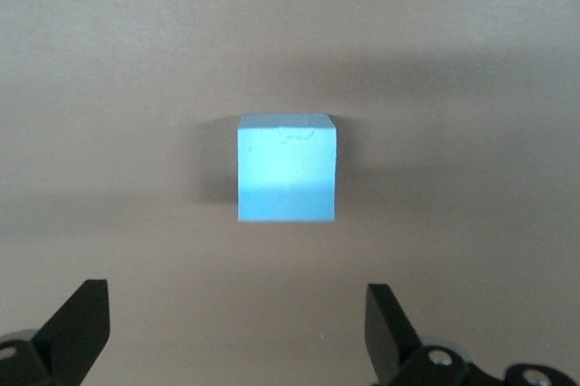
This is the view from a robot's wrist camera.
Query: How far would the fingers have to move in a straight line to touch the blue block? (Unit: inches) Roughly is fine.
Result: ~4 inches.
